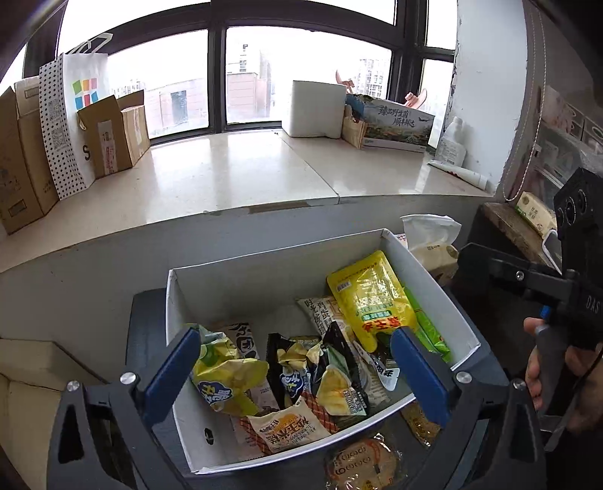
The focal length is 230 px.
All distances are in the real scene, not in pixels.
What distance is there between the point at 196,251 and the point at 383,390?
0.321 m

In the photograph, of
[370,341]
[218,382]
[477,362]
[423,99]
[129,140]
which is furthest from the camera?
[423,99]

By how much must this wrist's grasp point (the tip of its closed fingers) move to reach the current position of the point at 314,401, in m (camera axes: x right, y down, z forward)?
(0.016, 0.097, 0.058)

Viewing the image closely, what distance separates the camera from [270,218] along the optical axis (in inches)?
13.32

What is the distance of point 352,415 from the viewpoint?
0.599 feet

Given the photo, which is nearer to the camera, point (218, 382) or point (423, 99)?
point (218, 382)

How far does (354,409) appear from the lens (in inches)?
7.28

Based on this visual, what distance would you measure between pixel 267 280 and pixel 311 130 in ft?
1.731

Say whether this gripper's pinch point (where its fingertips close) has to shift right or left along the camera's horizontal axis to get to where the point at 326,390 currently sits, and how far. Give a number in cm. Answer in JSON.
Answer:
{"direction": "right", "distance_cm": 2.8}

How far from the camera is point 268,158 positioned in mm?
466

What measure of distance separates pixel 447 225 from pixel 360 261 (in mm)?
169

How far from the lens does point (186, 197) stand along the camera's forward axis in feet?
1.084

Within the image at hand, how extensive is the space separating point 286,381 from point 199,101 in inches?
32.94

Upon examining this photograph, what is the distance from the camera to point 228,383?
0.185 m

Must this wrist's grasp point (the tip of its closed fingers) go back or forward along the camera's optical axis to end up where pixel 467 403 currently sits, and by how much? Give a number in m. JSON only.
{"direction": "back", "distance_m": 0.082}

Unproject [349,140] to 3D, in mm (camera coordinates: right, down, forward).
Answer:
(154, -356, 606)

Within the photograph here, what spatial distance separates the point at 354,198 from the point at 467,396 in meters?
0.345

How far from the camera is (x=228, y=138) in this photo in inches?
23.66

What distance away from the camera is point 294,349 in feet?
0.780

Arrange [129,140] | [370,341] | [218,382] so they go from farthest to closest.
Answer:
[129,140] > [370,341] > [218,382]

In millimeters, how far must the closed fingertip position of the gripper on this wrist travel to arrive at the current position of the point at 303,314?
201

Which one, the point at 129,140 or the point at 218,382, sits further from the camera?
the point at 129,140

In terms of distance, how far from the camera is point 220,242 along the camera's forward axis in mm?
336

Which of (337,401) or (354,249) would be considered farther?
(354,249)

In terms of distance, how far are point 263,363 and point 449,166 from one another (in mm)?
721

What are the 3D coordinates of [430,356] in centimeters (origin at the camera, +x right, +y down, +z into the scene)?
(5.5, 3.9, 7.8)

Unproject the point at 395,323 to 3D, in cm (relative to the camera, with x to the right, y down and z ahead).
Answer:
(11.2, 7.2, 24.2)
